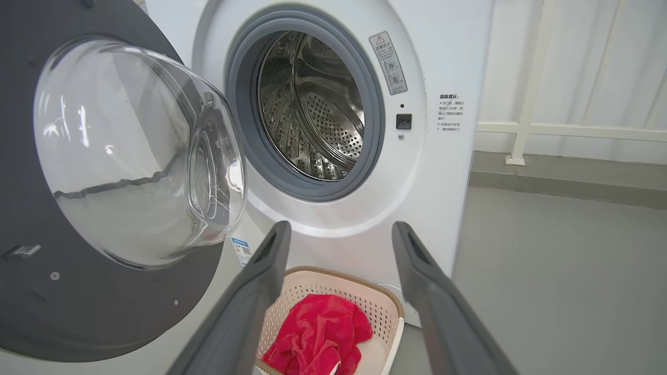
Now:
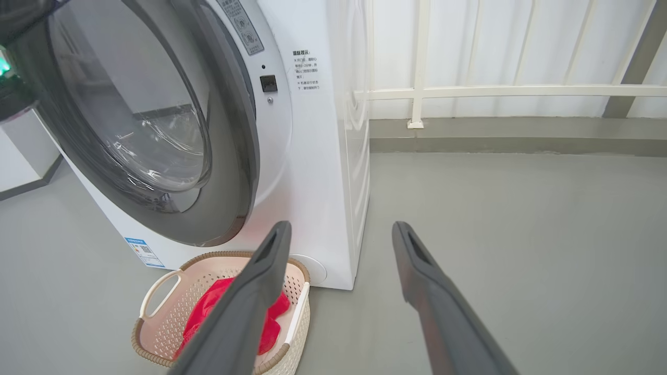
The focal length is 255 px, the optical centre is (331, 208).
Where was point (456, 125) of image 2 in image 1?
[564, 166]
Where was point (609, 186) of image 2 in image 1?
out of view
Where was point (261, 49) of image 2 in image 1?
[405, 90]
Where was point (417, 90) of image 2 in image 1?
[522, 125]
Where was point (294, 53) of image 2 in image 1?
[441, 96]
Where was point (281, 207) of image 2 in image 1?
[386, 236]
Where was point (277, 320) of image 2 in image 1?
[358, 346]
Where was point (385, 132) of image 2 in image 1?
[480, 165]
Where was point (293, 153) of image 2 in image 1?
[413, 188]
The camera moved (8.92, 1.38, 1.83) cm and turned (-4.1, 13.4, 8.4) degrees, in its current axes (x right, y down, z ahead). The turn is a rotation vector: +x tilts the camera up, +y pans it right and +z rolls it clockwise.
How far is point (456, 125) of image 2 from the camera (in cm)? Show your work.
Same point in image 1: (564, 166)
Lens distortion: too large to triangulate
Depth ≈ 125.9 cm
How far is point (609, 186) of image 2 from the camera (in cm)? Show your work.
Same point in image 1: out of view, so can't triangulate
Depth ≈ 87.0 cm
